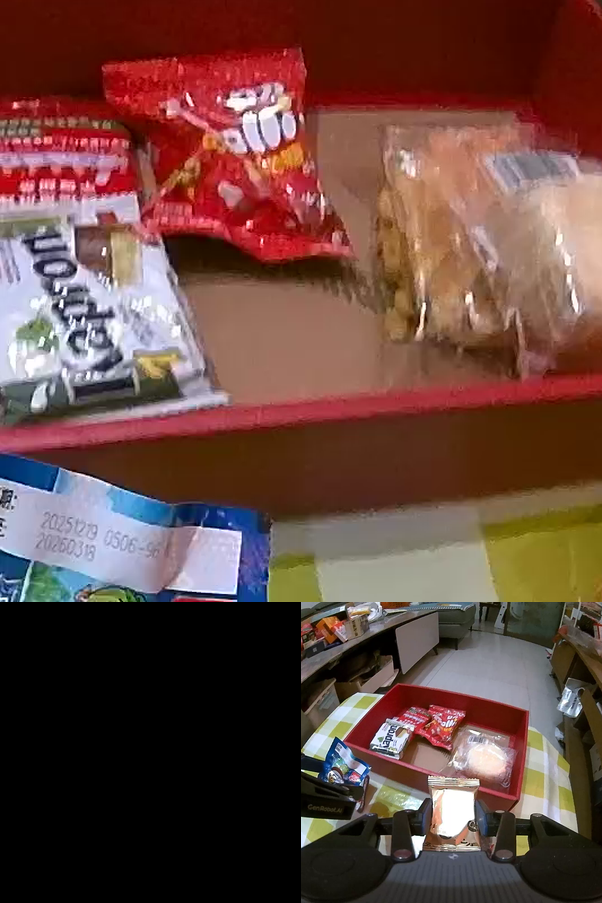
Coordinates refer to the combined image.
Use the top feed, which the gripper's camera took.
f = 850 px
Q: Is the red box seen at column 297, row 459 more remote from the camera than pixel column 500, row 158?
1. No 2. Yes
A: 1
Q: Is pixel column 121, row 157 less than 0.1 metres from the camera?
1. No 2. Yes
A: 1
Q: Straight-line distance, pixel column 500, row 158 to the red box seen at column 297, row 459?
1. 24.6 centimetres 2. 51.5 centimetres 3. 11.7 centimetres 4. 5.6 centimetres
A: 3
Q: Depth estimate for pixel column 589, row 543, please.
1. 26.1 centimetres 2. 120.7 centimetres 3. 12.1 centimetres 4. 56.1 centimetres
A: 1
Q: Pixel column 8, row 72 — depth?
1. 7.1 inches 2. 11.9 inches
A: 2
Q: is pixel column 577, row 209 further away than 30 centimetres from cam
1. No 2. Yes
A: 1
